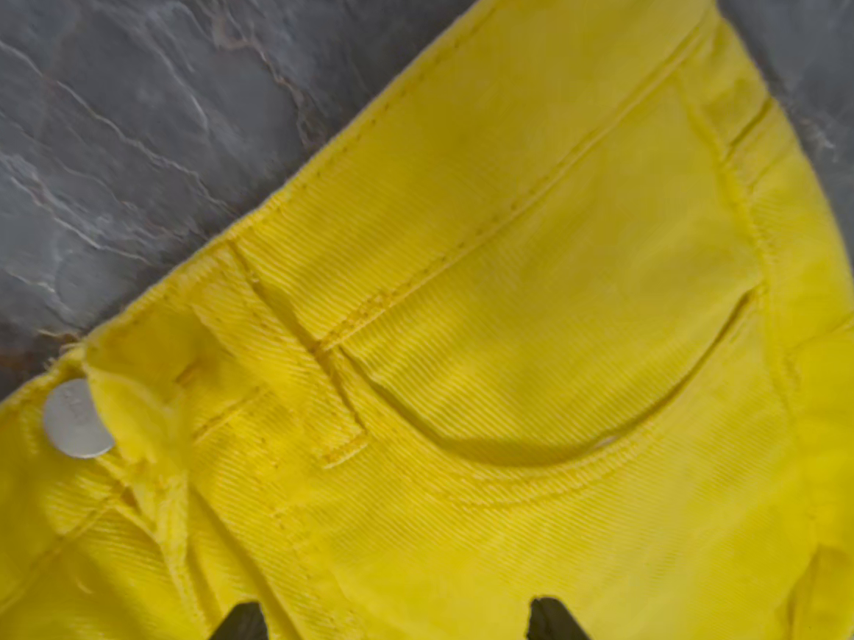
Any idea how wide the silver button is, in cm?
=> ~1.2cm
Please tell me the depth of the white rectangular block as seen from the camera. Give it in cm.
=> There isn't a white rectangular block in this view.
